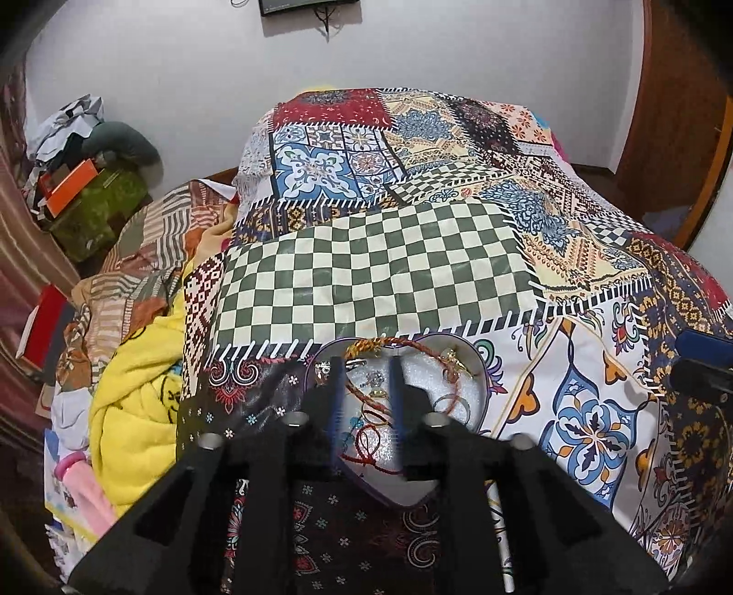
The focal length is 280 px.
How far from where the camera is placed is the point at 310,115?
448 mm

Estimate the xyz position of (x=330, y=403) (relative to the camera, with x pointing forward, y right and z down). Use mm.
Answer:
(88, -12, 36)

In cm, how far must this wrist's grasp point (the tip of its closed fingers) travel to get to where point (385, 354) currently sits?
3.0

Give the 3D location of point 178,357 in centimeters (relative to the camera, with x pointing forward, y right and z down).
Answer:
(25.8, -21.1, 7.0)

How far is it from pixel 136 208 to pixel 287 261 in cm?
145.8

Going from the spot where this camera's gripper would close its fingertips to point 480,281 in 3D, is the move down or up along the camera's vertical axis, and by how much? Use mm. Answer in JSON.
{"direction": "up", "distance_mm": 45}

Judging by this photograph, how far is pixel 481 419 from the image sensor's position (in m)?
0.135

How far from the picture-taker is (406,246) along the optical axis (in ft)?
0.710

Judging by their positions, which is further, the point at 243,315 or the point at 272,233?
the point at 272,233

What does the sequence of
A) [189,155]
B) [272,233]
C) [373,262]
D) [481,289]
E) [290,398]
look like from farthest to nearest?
[189,155], [272,233], [373,262], [481,289], [290,398]

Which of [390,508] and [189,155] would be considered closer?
[390,508]

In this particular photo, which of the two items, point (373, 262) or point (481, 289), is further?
point (373, 262)

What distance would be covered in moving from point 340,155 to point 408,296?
349mm

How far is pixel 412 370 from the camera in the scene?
0.153 metres

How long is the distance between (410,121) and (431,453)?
0.607m

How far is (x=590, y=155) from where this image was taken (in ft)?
4.586

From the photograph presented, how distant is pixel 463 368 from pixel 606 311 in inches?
5.45

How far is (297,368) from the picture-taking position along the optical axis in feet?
0.575

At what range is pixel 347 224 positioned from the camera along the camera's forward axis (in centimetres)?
24.1

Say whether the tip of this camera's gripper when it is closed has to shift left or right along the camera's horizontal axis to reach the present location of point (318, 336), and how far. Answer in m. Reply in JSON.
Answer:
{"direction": "left", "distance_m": 0.033}

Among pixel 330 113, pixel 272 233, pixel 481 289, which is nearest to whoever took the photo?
pixel 481 289

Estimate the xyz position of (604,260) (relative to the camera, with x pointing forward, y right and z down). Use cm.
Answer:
(19.8, 22.7, -3.3)

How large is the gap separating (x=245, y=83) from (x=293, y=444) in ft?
4.539

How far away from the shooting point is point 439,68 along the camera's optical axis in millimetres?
978

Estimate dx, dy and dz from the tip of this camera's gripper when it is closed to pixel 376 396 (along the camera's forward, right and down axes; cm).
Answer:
(1.6, 0.5, 2.1)

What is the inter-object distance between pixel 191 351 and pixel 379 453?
20.7cm

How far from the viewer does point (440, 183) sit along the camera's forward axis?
1.158 ft
